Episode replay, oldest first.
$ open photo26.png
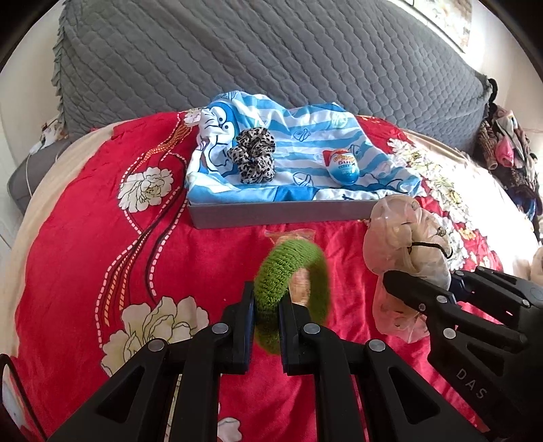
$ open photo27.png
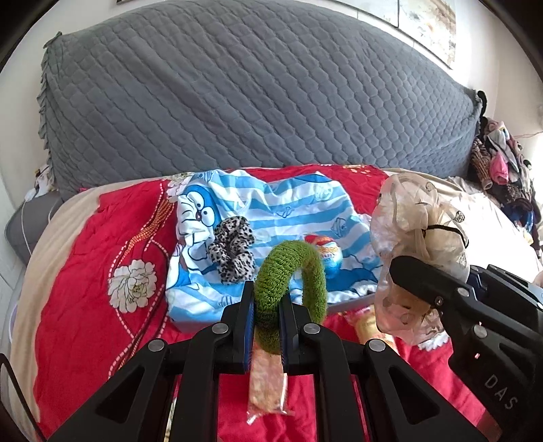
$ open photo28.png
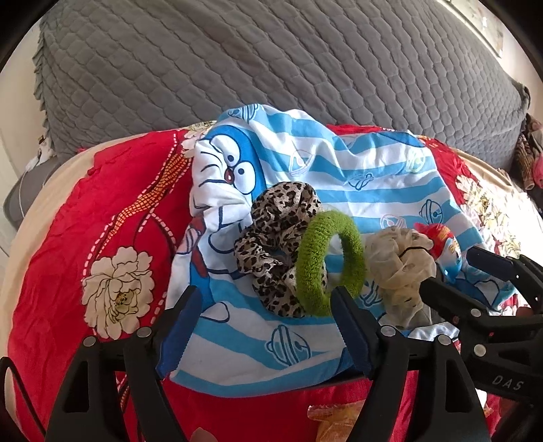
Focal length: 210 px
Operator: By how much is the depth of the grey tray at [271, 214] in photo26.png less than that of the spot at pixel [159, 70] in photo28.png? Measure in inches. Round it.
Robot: 2 inches
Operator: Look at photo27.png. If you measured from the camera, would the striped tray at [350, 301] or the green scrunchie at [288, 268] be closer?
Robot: the green scrunchie
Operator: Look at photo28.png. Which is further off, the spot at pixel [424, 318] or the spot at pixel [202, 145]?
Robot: the spot at pixel [202, 145]
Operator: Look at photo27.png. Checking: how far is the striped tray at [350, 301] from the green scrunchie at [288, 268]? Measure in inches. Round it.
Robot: 7 inches
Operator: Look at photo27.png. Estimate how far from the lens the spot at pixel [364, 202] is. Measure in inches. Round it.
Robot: 17 inches
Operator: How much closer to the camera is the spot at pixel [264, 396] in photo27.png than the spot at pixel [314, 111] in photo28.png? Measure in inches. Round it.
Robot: 9 inches
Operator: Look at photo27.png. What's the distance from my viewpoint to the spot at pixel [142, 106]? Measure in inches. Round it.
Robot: 16 inches
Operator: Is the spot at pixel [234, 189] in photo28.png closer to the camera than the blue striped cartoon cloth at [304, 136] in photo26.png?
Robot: yes
